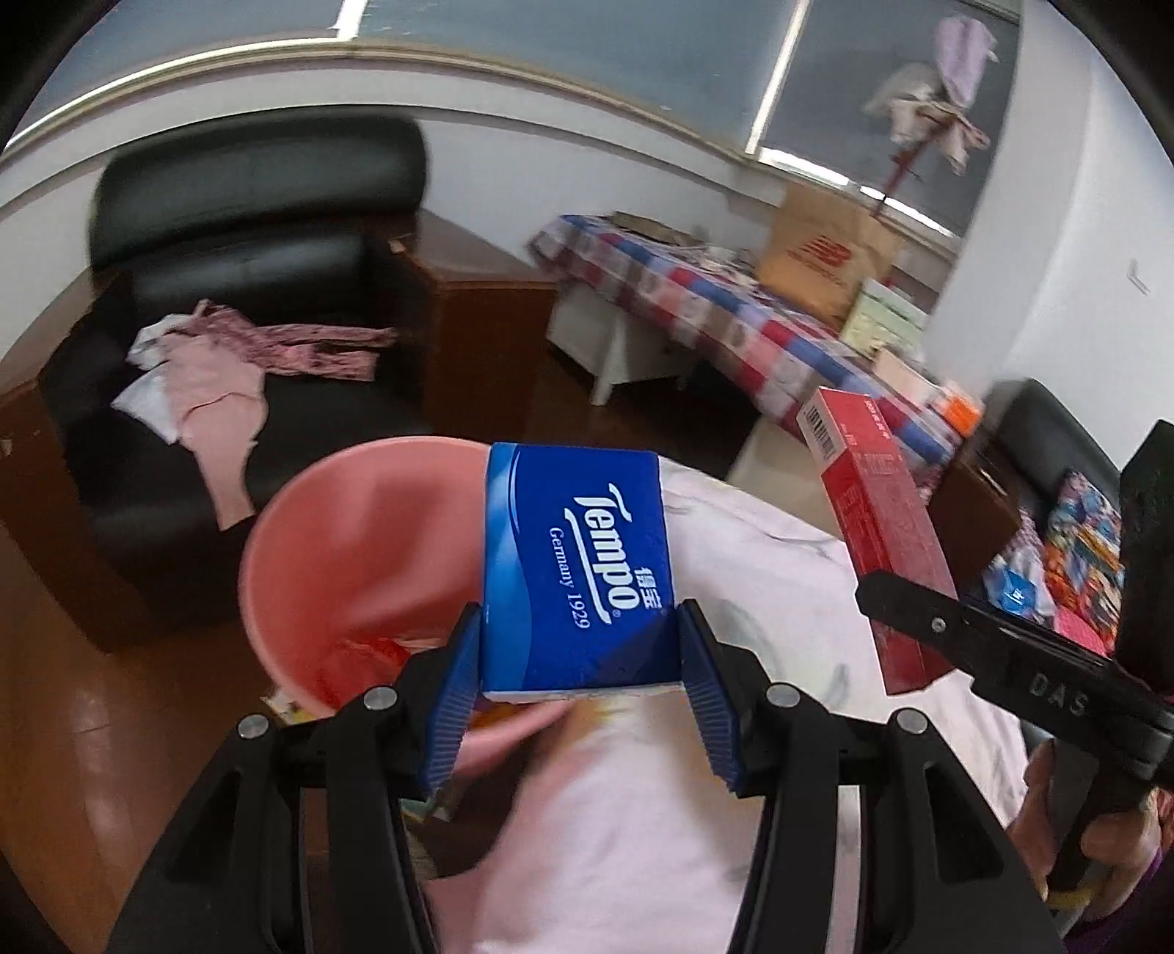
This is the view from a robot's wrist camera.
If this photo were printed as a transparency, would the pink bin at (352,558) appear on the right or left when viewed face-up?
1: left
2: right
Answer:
1
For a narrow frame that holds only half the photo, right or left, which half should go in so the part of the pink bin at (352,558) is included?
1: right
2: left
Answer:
2
